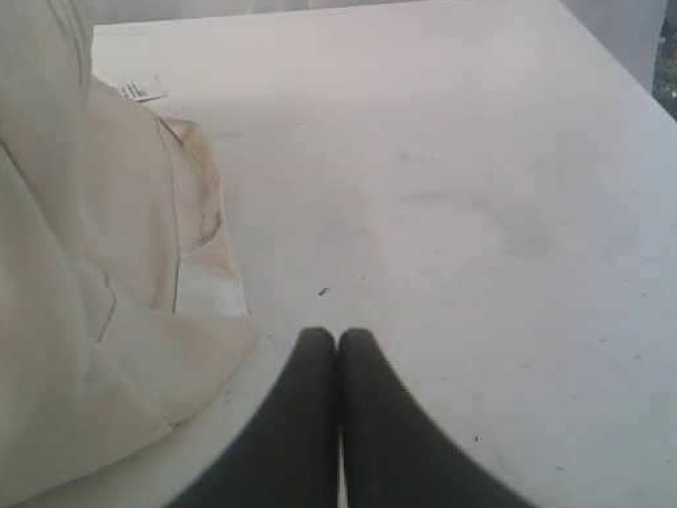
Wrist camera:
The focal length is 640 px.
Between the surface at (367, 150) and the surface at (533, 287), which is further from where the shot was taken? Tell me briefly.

The surface at (367, 150) is more distant.

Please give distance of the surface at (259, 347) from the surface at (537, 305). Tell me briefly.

Close to 14.6 cm.

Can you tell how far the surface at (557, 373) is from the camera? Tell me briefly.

It's roughly 30.9 cm from the lens.

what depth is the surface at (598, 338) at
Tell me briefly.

That's 32.5 cm.

